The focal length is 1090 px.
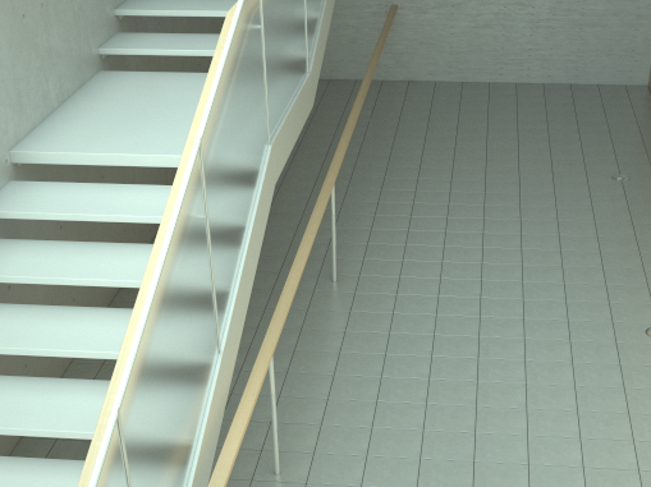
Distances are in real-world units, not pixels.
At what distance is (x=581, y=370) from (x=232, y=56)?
331cm

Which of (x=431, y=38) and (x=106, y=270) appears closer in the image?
(x=106, y=270)

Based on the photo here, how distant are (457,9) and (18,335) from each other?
30.2 feet

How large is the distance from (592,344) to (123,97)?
3619 millimetres

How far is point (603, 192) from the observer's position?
34.3 feet

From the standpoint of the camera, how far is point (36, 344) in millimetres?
5476

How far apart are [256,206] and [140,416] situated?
89.5 inches

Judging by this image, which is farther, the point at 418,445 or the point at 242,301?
the point at 418,445

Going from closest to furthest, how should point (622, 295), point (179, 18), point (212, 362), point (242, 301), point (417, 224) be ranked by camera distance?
point (212, 362), point (242, 301), point (622, 295), point (417, 224), point (179, 18)

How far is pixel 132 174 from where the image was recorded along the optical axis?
29.8 feet

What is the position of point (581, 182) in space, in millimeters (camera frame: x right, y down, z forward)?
(2436, -555, 10704)

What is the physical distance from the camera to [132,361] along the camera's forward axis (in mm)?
3918

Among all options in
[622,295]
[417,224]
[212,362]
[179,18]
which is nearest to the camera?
[212,362]

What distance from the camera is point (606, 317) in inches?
318

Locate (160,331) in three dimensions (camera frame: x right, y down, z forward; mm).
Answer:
(-644, 345, 4297)

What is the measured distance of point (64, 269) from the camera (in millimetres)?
5922

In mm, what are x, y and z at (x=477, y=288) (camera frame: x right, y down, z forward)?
(1186, 351, 8591)

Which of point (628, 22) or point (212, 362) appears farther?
point (628, 22)

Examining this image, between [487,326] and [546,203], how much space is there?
2.55 m

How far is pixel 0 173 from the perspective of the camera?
660 cm

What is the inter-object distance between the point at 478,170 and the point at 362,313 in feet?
10.9

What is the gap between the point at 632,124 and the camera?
12.3 meters

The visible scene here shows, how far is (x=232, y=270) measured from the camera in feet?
18.3
